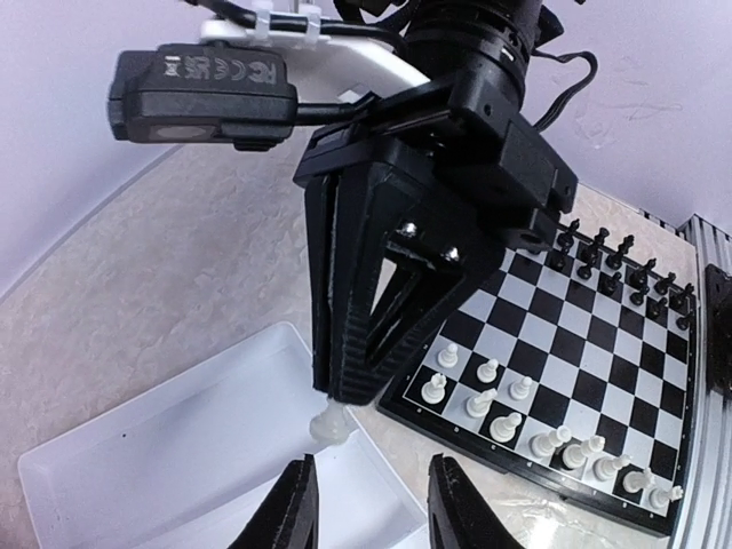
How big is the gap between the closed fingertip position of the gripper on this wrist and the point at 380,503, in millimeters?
199

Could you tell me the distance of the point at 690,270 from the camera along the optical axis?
416 mm

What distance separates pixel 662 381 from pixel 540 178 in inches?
12.85

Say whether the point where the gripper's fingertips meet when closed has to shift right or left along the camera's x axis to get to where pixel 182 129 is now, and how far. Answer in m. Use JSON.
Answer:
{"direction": "left", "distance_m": 0.050}

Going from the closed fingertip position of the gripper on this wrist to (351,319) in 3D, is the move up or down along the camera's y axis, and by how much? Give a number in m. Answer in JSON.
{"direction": "up", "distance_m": 0.037}

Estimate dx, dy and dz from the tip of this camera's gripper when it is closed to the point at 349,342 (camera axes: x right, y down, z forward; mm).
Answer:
(-7, -30, 31)

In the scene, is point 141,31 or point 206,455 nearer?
point 206,455

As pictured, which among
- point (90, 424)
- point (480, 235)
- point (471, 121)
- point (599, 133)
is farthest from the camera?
point (599, 133)

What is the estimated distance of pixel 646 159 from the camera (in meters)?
0.489

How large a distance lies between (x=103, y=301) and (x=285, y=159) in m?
0.277

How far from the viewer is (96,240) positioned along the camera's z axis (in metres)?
0.396

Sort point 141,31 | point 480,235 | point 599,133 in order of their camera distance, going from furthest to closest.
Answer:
point 599,133, point 141,31, point 480,235

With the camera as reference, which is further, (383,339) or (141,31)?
(141,31)

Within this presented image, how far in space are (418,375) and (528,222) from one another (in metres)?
0.212

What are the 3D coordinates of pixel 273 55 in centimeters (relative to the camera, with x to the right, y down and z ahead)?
(-2.6, -6.0, 9.8)

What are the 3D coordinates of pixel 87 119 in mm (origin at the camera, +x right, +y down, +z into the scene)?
(-342, -190, 387)

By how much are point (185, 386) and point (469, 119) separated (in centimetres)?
28.5

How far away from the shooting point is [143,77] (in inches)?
3.16

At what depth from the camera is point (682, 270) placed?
41.5 cm

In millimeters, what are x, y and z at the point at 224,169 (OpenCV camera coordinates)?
(-180, -133, 477)

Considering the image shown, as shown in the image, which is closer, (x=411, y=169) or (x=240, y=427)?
(x=411, y=169)

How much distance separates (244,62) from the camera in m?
0.093

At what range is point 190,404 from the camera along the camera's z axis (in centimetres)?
29.5

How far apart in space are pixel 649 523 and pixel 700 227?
1.539ft

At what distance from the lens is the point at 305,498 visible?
0.081 meters

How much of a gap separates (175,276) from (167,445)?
0.560ft

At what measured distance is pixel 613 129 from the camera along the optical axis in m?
0.493
